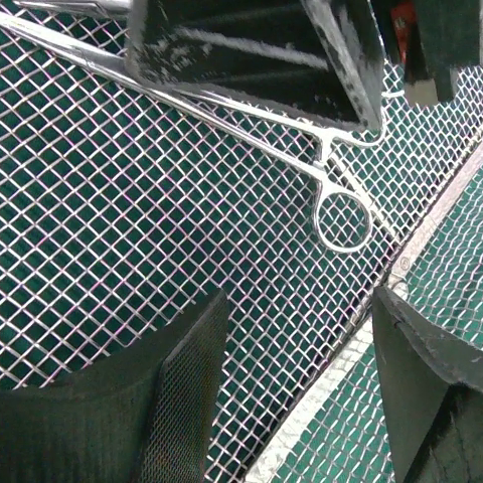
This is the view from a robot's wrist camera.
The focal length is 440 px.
Ignoring sideways offset, the scissors are ahead of the fingertips along the approach axis by 5.7 cm.
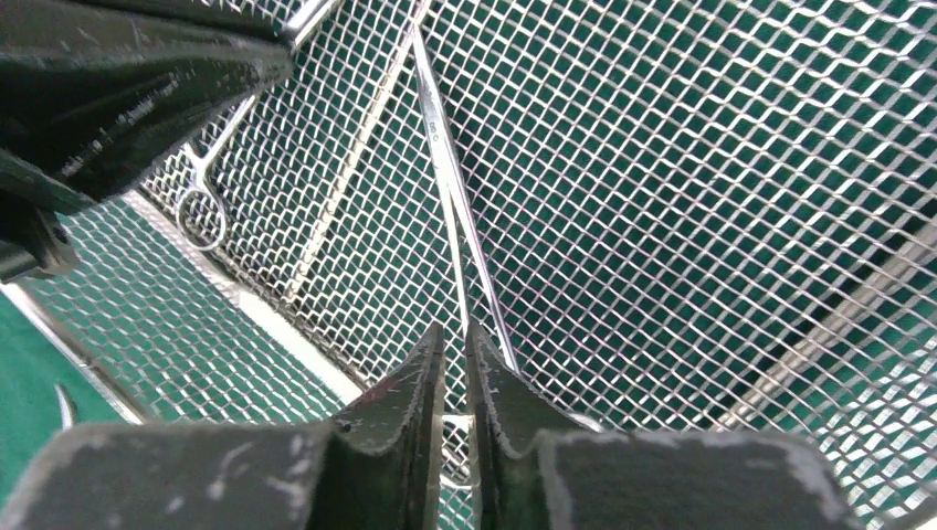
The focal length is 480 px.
Ignoring sideways offset, the scissors seen at column 304, row 22 are ahead of the fingertips along the approach axis by 9.7 cm.
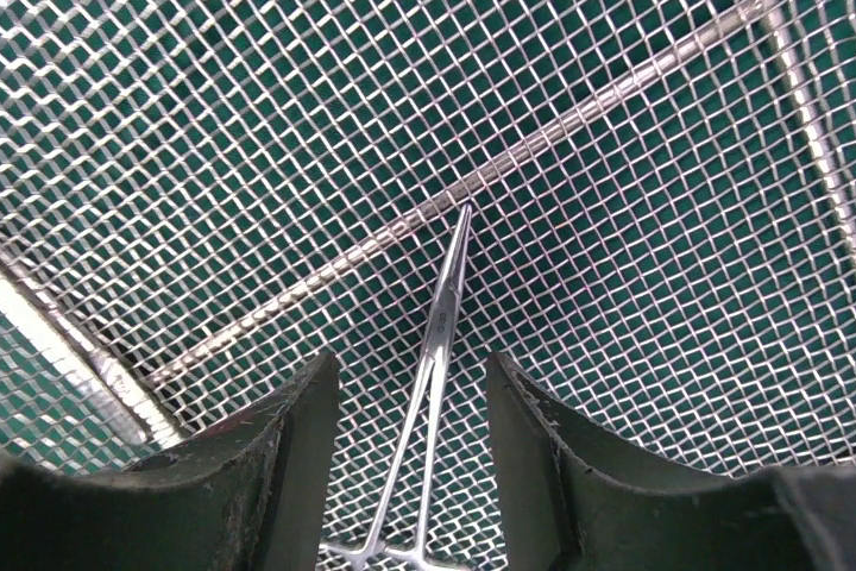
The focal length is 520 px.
Ignoring sideways offset, the scissors are ahead of the fingertips along the approach axis by 1.0 cm.
